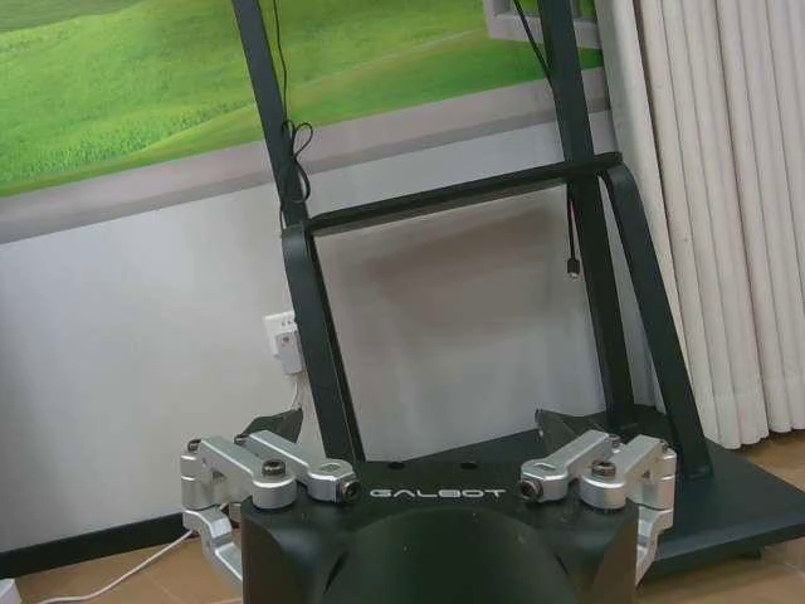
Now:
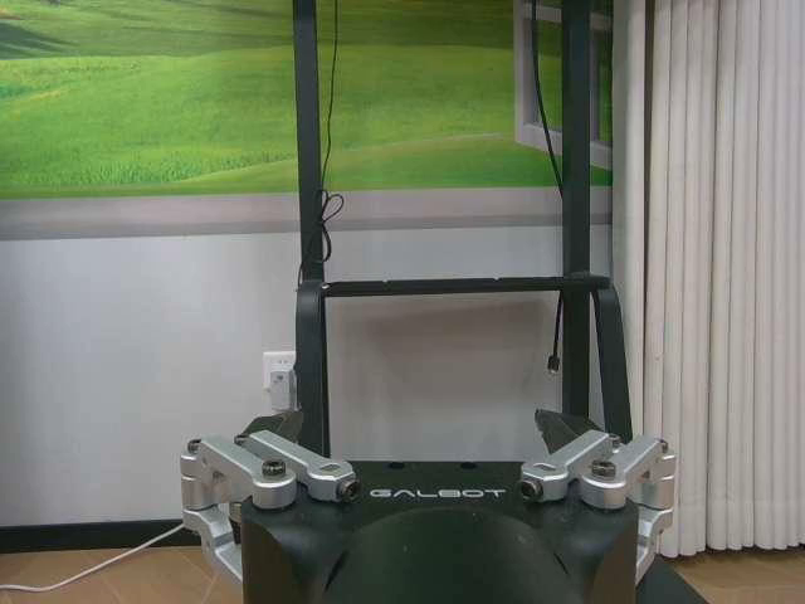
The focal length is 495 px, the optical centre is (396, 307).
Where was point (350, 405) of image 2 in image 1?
[366, 356]
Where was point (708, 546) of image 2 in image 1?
[772, 430]
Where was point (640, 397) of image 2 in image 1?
[674, 284]
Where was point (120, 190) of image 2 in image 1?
[77, 174]
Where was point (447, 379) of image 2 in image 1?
[462, 309]
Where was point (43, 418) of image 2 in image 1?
[53, 428]
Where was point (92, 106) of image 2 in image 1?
[25, 87]
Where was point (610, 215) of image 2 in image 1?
[608, 99]
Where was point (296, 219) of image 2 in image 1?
[268, 168]
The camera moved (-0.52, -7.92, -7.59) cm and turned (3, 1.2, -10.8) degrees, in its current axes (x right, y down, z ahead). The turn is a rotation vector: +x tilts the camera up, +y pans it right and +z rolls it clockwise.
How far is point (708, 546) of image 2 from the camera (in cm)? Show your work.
Match in image 1: (772, 430)
Lens distortion: small
Without the rotation = (772, 430) rotated by (-3, -1.2, 10.8) degrees = (731, 524)
Shift in x = 731 - 708 = 23 px
Pixels from centre = 731 - 396 = 335 px
Depth = (focal length * move right - pixels from centre * move ahead) / shift = (495 * (-0.52) - 335 * (-7.59)) / 23 = (-257.4 - (-2542.65)) / 23 = 2285.25 / 23 = 99.4 cm
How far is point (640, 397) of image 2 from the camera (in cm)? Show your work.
Match in image 1: (674, 284)
Lens distortion: small
Without the rotation = (674, 284) rotated by (-3, -1.2, 10.8) degrees = (658, 361)
Shift in y = 361 - 397 = -36 px
Pixels from centre = 361 - 307 = 54 px
Depth = (focal length * move down - pixels from centre * move ahead) / shift = (495 * (-7.92) - 54 * (-7.59)) / (-36) = (-3920.4 - (-409.86)) / (-36) = -3510.54 / (-36) = 97.5 cm
